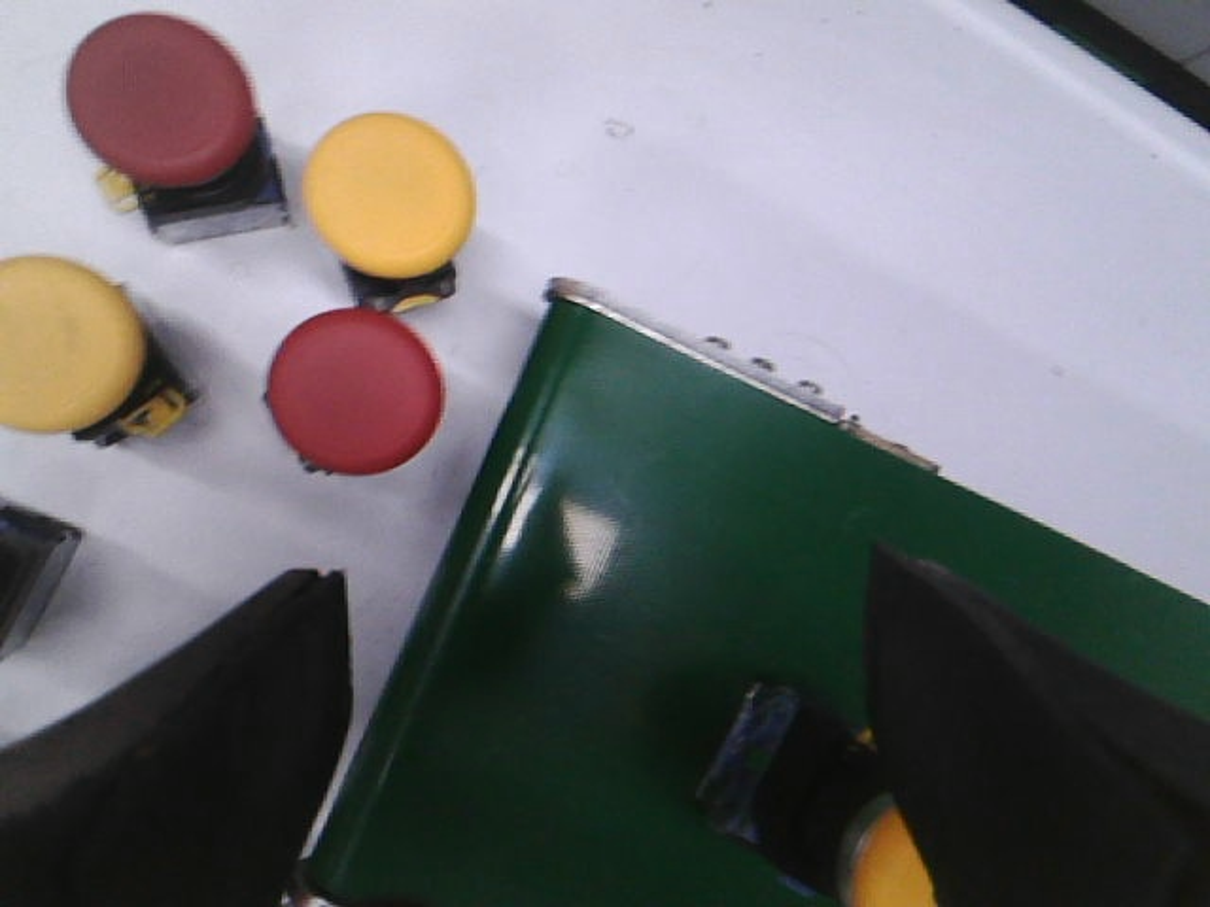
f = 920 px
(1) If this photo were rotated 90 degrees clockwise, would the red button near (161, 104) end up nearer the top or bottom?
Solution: Top.
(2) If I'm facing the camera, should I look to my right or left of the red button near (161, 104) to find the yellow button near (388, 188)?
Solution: Left.
